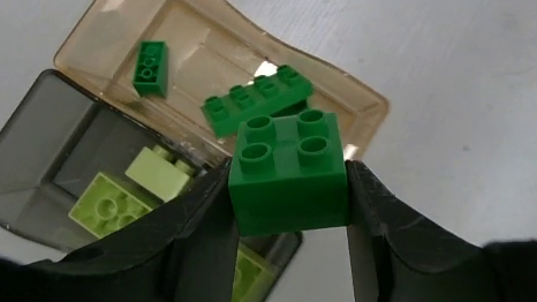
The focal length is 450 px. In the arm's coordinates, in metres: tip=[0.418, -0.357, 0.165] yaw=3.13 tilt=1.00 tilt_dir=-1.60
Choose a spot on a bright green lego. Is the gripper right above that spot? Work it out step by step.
Bright green lego: at (287, 170)
Going straight down, the gripper lands at: (292, 167)
Gap right in the picture ≈ -0.001 m
Gap up in the picture ≈ 0.000 m
Picture right, in the arm's axes = (cos(yaw), sin(yaw)) = (cos(3.13), sin(3.13)) = (-1.000, 0.012)
Picture up, in the arm's axes = (-sin(yaw), cos(yaw)) = (-0.012, -1.000)
Move = gap right × picture right + gap up × picture up = -0.001 × (-1.000, 0.012) + 0.000 × (-0.012, -1.000) = (0.001, 0.000) m
New position = tip + move = (0.418, -0.357) + (0.001, 0.000) = (0.419, -0.357) m
Distance to move = √(0.001² + 0.000²) = 0.001 m
Lined up (within 0.02 m)? 0.001 < 0.02, so yes
